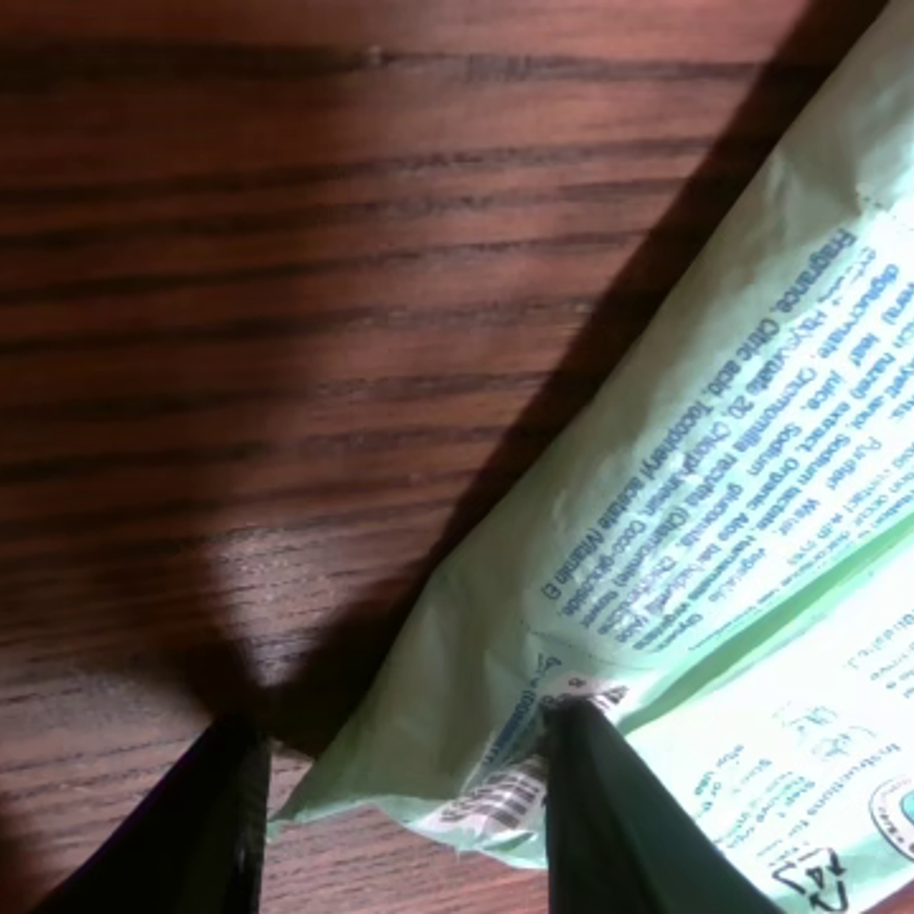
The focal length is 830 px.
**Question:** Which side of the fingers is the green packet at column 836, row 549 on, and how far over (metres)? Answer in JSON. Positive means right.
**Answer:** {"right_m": 0.045}

